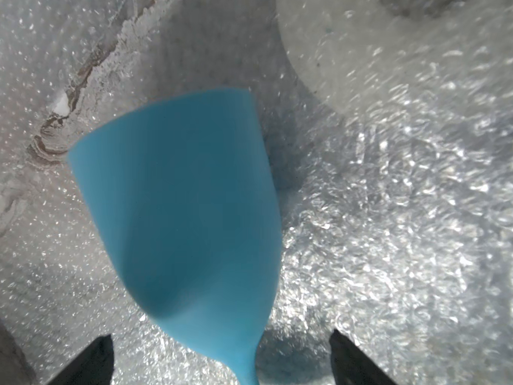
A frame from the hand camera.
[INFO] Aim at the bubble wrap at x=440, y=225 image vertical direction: Up.
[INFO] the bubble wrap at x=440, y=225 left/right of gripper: Right.
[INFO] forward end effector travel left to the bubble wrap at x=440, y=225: 0.047 metres.
